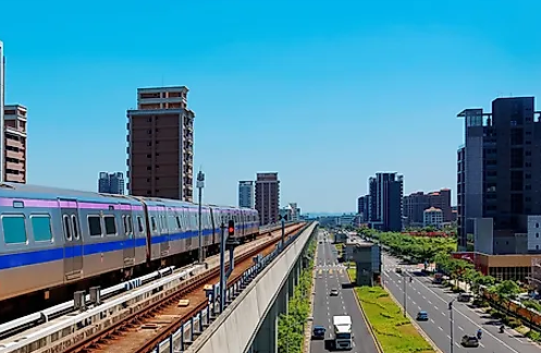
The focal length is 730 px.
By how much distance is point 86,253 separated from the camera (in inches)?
813

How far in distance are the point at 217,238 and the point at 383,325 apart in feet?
89.6

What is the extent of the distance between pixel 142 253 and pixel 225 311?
29.3ft

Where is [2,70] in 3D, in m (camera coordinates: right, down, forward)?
(-21.73, -8.64, 58.01)

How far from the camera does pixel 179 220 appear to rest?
35220 millimetres

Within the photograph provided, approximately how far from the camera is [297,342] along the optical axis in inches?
2078

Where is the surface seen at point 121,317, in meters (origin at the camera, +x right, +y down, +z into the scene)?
(-4.12, 3.90, 19.71)

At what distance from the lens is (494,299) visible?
8142cm

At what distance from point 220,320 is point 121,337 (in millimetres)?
2461

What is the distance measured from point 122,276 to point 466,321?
5385 centimetres

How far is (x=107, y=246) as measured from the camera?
75.1 ft

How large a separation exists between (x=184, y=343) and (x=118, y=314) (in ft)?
19.8

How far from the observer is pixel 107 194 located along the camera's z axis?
25305mm

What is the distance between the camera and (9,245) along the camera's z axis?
15.2 metres

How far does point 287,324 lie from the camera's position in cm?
5539

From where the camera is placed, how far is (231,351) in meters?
20.2

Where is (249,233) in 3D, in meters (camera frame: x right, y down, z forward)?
(-2.12, 5.65, 71.86)
